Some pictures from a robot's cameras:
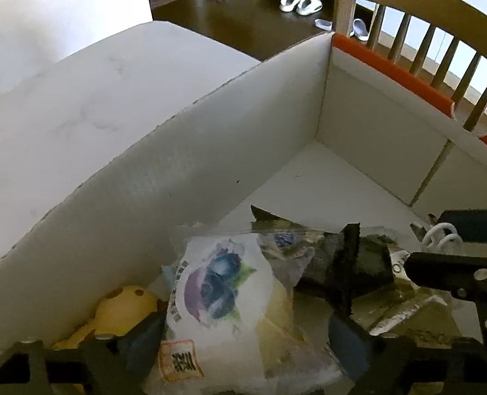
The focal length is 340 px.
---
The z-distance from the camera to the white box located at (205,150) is 18.9 cm.
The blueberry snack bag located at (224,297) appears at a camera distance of 12.5 cm.
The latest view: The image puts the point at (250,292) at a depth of 12.4 cm.
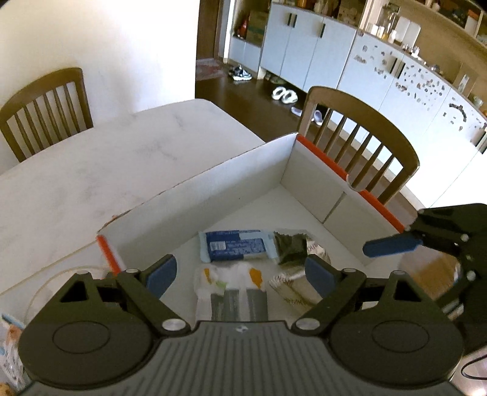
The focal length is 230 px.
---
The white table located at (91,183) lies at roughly 33.4 cm from the camera.
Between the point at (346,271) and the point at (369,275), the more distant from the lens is the point at (369,275).
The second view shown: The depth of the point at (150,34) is 78.8 cm.
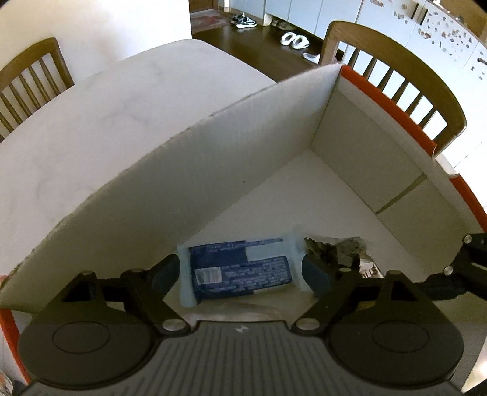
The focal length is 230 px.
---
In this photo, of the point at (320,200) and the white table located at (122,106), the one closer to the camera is the point at (320,200).
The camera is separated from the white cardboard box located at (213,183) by 14.5 cm.
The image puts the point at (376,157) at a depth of 16.2 cm.
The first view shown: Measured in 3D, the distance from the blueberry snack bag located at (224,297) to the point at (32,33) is 109.4 cm.
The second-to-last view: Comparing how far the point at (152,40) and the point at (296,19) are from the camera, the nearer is the point at (152,40).
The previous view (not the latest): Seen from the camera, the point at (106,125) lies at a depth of 42.8 cm.
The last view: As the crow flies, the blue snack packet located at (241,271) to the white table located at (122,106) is 25.5 cm.
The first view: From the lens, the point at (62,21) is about 87.4 cm away.
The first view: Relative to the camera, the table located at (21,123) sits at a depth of 33.2 cm.
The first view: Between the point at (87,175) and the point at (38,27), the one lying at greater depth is the point at (38,27).
